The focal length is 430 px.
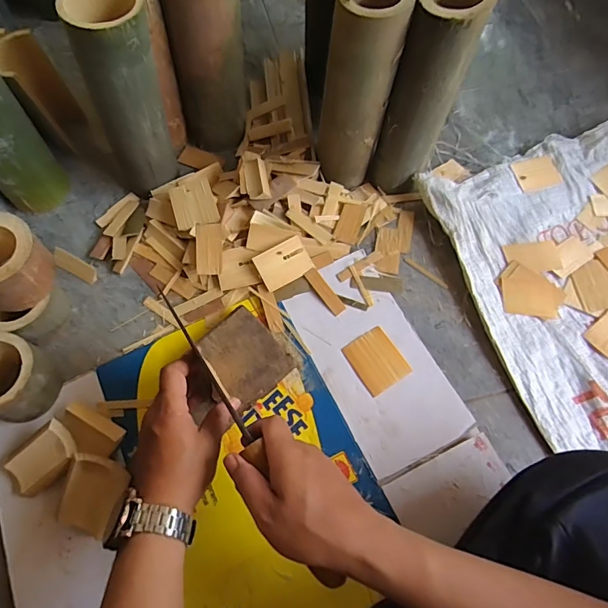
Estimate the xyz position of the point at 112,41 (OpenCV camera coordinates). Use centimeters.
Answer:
(-19.4, -26.6, 41.0)

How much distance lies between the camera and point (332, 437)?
52.9cm

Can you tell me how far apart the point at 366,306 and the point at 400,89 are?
275 millimetres

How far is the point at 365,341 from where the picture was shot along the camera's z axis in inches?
22.49

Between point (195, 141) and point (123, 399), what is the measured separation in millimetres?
418

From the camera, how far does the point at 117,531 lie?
1.151 feet

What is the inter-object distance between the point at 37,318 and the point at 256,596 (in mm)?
399

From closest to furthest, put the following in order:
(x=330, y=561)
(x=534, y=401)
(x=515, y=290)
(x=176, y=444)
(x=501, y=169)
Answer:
(x=330, y=561)
(x=176, y=444)
(x=534, y=401)
(x=515, y=290)
(x=501, y=169)

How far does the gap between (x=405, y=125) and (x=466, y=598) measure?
48.9 cm

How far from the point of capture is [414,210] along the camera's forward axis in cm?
65.8

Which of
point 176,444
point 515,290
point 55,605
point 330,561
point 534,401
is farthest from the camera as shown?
point 515,290

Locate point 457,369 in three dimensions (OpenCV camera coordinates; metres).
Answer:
(0.196, 0.083, 0.572)

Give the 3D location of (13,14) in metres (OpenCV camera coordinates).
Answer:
(-0.554, -0.551, 0.758)

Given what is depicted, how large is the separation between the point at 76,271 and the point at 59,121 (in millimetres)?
257

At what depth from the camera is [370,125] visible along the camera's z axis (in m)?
0.55

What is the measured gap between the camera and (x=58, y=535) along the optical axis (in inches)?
18.53

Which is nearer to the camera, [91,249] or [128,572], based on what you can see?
[128,572]

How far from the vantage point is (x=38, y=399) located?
19.21 inches

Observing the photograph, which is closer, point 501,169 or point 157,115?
point 157,115

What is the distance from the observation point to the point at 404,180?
63.6cm

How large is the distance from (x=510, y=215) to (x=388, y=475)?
416 millimetres

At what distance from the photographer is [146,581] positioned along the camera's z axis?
0.32 m

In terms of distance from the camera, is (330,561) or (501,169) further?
(501,169)
